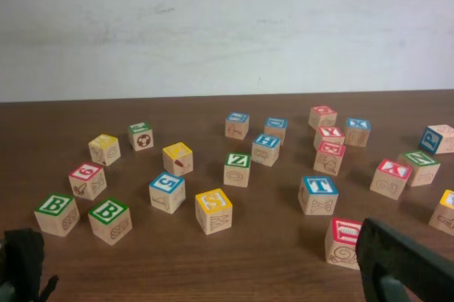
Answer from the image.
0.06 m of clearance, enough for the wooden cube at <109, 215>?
yes
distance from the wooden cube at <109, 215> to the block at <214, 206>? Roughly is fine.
0.10 m
